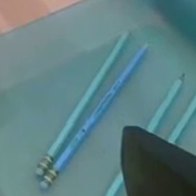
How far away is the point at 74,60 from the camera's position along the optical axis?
1.315 ft

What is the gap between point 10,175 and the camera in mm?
328

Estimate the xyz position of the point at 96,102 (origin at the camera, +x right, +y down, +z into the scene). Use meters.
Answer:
(-0.003, 0.004, 0.378)

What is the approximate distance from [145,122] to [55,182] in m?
0.098

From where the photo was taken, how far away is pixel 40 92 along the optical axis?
375 mm

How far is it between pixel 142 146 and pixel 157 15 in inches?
13.94

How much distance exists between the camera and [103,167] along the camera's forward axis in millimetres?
346

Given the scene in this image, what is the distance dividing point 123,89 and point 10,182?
13.7cm

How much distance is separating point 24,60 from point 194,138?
0.161 metres

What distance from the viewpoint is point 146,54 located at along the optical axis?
41.8 cm

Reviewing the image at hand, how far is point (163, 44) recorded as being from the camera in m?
0.427

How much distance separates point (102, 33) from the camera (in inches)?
16.14

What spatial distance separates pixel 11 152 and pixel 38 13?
0.165 metres

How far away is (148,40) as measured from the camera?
16.83 inches

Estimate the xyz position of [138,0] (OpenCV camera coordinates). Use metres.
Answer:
(0.038, -0.095, 0.412)

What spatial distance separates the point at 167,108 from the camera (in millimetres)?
387

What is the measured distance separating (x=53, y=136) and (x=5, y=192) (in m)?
0.065

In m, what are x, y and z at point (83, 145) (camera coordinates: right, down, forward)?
(-0.014, 0.040, 0.354)
